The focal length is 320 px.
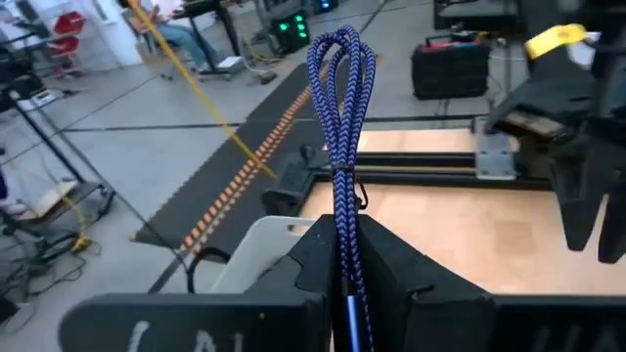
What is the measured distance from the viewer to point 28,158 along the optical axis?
3.203 meters

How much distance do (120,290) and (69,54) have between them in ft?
17.623

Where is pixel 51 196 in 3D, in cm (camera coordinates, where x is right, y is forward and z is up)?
(-206.4, 244.8, -13.1)

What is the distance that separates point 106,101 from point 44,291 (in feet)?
12.247

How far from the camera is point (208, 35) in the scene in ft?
15.864

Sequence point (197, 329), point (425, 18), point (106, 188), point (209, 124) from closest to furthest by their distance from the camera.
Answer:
1. point (197, 329)
2. point (106, 188)
3. point (209, 124)
4. point (425, 18)

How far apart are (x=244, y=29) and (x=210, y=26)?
0.966 m

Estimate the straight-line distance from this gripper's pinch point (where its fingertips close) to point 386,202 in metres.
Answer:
0.434

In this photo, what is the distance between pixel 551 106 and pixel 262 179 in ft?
6.624

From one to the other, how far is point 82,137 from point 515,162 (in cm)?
464.1

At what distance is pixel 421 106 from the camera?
2430mm

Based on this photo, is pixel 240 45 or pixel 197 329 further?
pixel 240 45

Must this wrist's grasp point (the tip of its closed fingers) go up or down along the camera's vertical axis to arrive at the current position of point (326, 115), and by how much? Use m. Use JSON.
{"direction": "up", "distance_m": 0.042}

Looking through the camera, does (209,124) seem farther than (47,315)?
Yes

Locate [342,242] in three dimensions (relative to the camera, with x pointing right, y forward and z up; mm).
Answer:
(8, 92, -18)

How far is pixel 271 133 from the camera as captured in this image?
2686 mm

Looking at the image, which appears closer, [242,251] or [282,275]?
[282,275]

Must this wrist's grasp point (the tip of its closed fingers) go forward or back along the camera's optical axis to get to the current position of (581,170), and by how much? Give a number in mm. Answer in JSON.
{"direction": "forward", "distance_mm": 128}

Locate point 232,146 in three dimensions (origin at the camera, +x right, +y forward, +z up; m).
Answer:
(-0.709, 2.701, 0.282)

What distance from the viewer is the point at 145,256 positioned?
1.878 meters

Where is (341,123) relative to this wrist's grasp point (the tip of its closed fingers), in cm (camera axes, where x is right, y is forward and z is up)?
(-0.1, 0.1, 3.8)

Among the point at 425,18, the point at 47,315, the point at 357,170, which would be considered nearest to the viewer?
the point at 357,170

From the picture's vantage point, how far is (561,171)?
25.4cm

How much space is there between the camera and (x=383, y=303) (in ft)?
0.243

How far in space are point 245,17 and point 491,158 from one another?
15.331 ft

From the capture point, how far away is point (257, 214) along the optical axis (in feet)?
6.197

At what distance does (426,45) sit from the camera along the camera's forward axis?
2.270m
